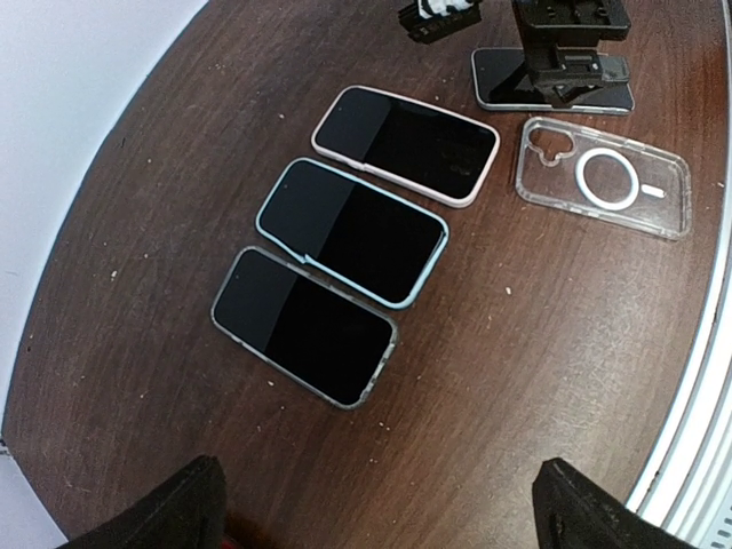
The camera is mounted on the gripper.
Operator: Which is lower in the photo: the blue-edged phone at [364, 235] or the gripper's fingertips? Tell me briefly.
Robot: In the photo, the gripper's fingertips appear lower than the blue-edged phone at [364, 235].
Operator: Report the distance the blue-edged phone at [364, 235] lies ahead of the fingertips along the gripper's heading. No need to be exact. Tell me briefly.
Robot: Around 9 inches to go.
